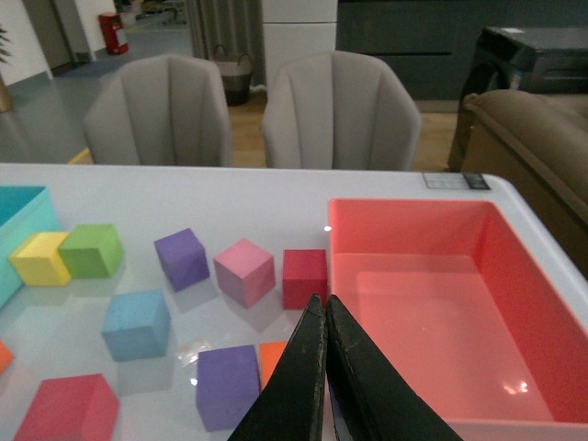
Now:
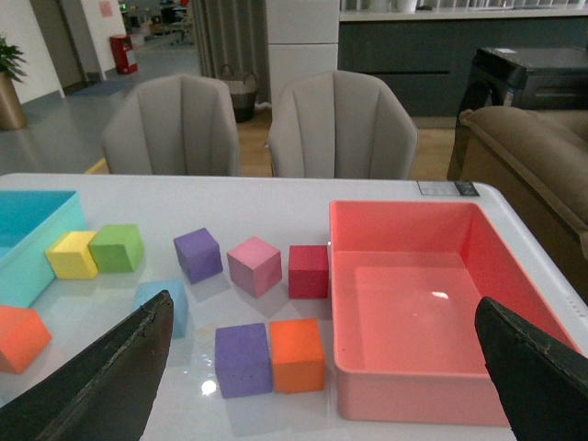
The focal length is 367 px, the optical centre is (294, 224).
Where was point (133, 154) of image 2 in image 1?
[118, 142]
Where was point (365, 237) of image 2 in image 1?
[367, 238]
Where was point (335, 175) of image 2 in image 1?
[334, 164]
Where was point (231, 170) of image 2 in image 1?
[222, 159]
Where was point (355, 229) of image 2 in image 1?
[356, 229]
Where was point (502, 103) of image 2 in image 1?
[508, 86]
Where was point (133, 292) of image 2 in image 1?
[110, 302]
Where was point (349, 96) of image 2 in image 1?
[349, 80]
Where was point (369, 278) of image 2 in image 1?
[372, 285]
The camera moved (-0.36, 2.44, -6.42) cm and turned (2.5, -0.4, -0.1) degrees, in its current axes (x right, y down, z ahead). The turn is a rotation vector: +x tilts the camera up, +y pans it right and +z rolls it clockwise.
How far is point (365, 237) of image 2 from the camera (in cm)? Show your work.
Same point in image 1: (367, 238)
Lens distortion: small
Without the rotation = (367, 238) rotated by (-2.5, 0.4, 0.1) degrees = (370, 254)
Disparity in y = 254 − 237 = 17 px
Pixels from centre = 254 − 224 = 30 px
Depth = (focal length × move down − pixels from centre × move ahead) ÷ disparity = (367 × 2.44 − 30 × (-6.42)) ÷ 17 = (895.48 − (-192.6)) ÷ 17 = 1088.08 ÷ 17 = 64.0 cm
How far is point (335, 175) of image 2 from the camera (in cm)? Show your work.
Same point in image 1: (334, 164)
Lens distortion: small
Without the rotation = (334, 164) rotated by (-2.5, 0.4, 0.1) degrees = (336, 180)
Disparity in y = 180 − 175 = 5 px, too small to triangulate
Estimated depth ≈ 117.1 cm
